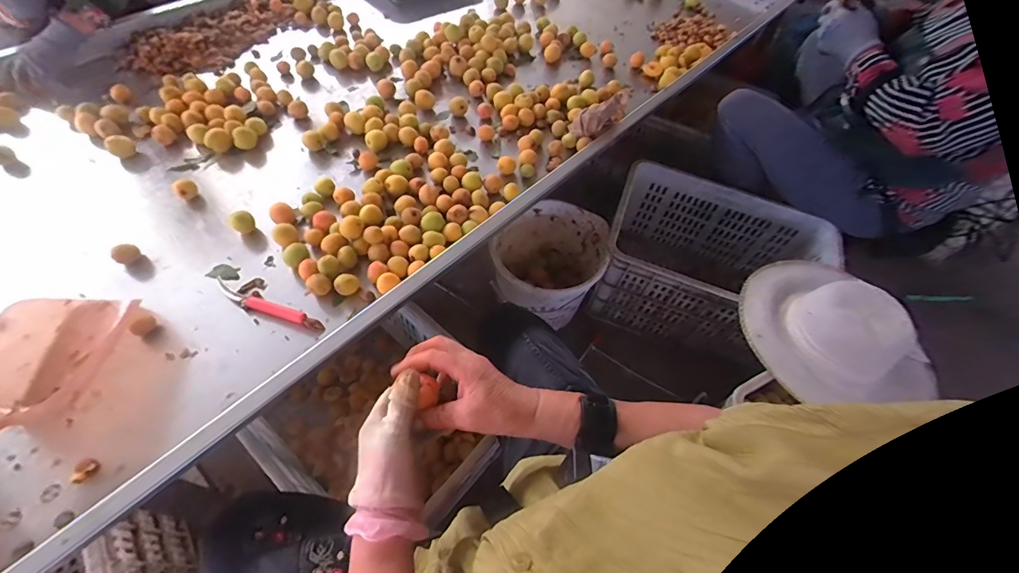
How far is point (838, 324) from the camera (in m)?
0.777
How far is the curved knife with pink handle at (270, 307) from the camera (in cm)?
65.7
